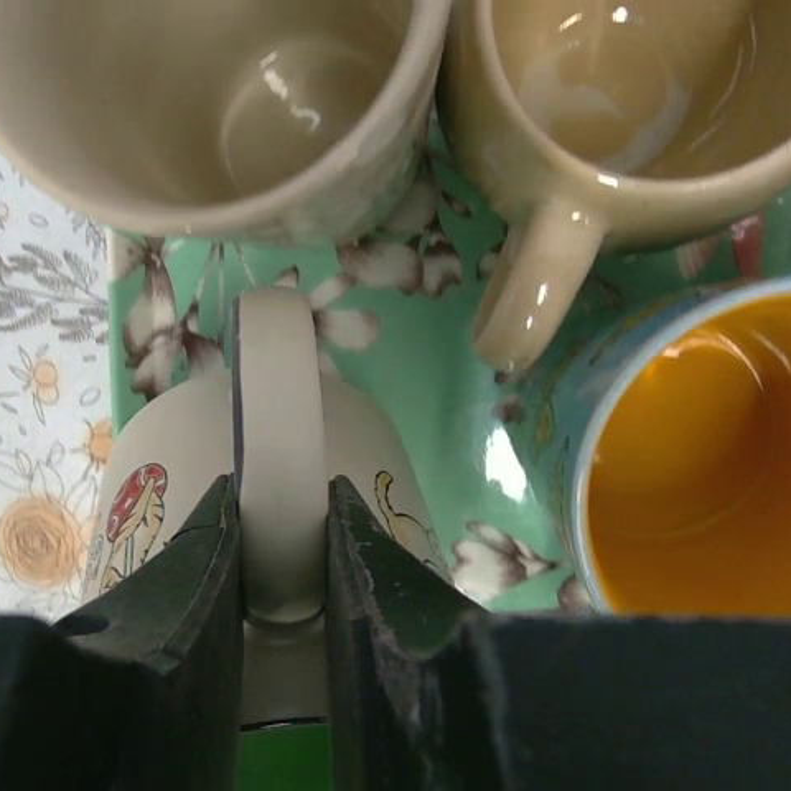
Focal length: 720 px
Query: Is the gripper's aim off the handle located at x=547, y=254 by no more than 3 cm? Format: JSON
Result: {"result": false}
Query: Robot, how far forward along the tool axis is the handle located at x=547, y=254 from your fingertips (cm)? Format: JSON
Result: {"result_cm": 5}
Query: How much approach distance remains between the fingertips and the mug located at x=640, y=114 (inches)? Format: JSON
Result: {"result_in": 5}
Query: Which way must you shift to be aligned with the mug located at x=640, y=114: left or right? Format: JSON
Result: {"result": "right"}
